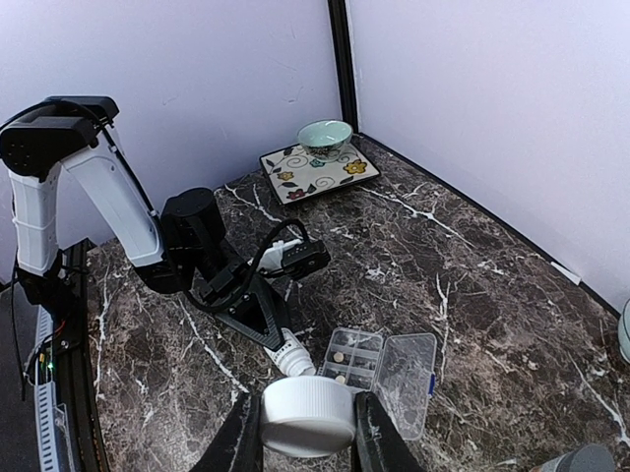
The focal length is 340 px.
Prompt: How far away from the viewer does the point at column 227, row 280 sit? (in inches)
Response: 13.9 in

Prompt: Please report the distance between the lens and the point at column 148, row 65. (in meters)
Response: 0.555 m

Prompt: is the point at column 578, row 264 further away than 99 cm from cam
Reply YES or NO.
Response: NO

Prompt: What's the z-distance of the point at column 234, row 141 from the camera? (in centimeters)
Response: 74.7 cm

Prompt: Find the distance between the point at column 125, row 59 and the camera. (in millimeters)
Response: 524 mm

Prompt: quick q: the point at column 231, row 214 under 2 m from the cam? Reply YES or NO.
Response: YES

